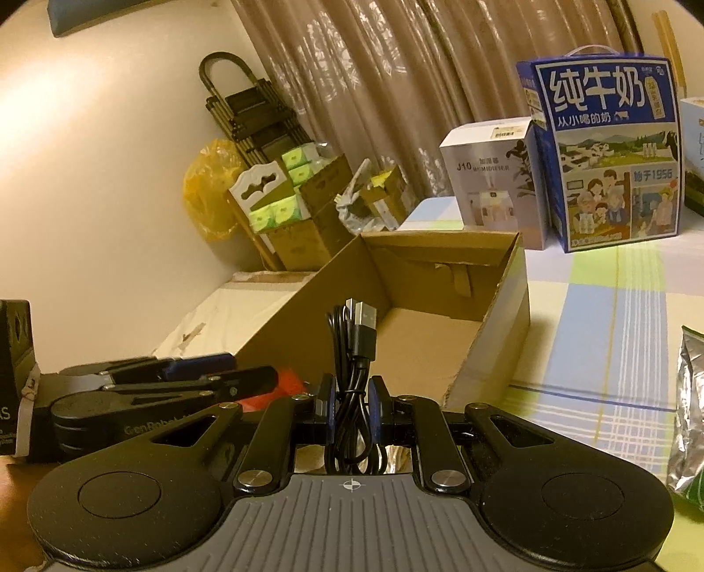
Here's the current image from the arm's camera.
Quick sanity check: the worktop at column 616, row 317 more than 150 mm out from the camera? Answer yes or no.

yes

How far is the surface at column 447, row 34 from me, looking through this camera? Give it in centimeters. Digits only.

97.2

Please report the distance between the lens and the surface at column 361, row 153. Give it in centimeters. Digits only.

170.6

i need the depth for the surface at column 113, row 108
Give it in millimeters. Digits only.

1062

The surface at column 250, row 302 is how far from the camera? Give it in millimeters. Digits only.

1369

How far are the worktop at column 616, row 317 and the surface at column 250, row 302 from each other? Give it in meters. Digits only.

1.310

